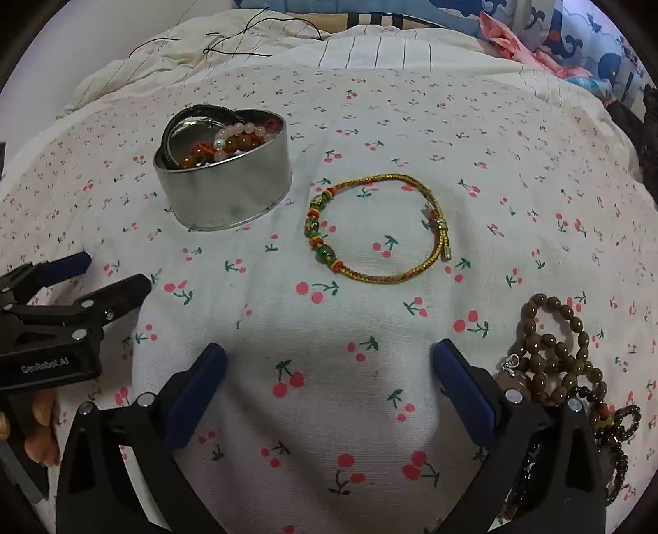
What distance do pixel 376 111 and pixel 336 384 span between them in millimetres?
250

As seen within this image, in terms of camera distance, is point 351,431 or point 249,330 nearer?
point 351,431

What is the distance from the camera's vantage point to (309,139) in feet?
0.62

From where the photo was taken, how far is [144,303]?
4.36 inches

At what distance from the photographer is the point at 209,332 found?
0.10 meters

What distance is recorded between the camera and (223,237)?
0.13 metres

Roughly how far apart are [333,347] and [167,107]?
1.635 feet

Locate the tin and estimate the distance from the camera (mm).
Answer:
(224, 181), 121 mm

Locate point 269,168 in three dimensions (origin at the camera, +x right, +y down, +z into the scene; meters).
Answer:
(-0.036, -0.063, 0.137)

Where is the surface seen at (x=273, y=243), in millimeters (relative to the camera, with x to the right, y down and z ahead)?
(-29, -16, 125)

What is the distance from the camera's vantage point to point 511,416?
53 mm

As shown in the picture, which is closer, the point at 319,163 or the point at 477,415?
the point at 477,415

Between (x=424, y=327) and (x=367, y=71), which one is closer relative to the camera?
(x=424, y=327)

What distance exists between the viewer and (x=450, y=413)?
8.3cm

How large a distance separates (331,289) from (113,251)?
0.16m

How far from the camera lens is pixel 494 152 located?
0.17 m

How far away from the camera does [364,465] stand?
72mm

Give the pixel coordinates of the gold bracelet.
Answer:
(378, 230)

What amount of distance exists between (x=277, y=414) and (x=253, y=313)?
4.3 centimetres
